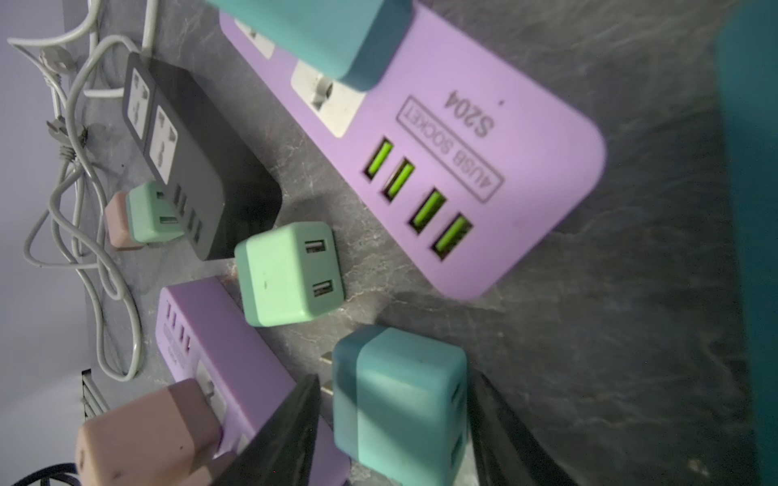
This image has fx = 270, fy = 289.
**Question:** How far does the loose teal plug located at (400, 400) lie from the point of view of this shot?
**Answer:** 8.7 centimetres

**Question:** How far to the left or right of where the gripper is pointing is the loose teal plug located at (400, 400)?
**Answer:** 0.4 centimetres to the right

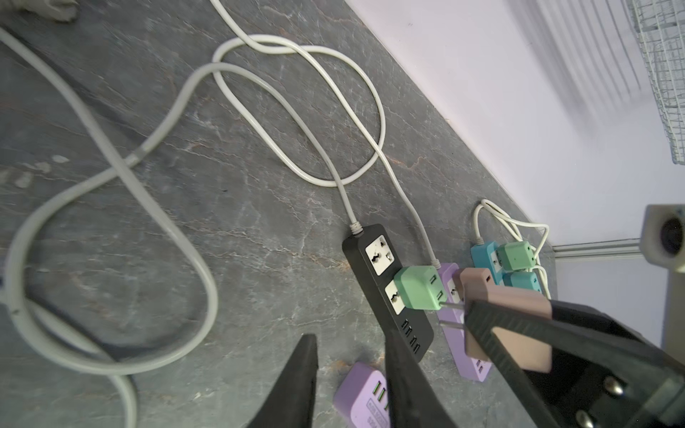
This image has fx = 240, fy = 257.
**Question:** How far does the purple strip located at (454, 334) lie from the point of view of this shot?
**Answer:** 35.5 centimetres

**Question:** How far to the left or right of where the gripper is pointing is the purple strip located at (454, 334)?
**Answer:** 16.1 centimetres to the right

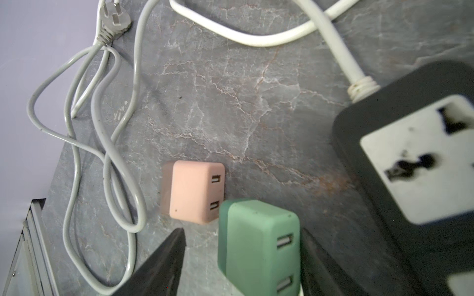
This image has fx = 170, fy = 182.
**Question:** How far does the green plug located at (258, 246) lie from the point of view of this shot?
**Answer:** 7.7 centimetres

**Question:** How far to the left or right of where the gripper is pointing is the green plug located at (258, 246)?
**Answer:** 1.0 centimetres to the right

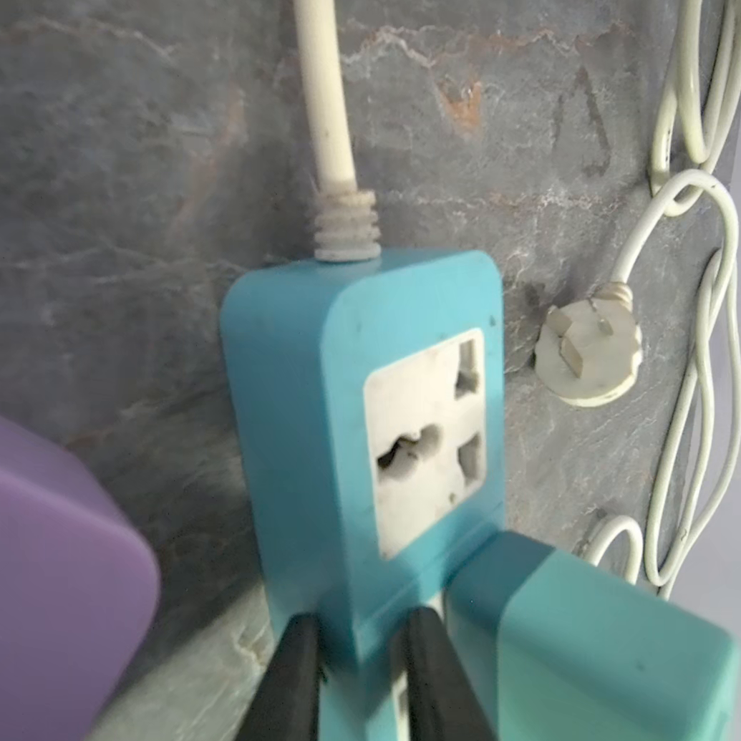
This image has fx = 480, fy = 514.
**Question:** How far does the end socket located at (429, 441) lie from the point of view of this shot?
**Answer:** 9.2 centimetres

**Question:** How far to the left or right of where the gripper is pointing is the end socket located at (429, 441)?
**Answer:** 1.6 centimetres to the right

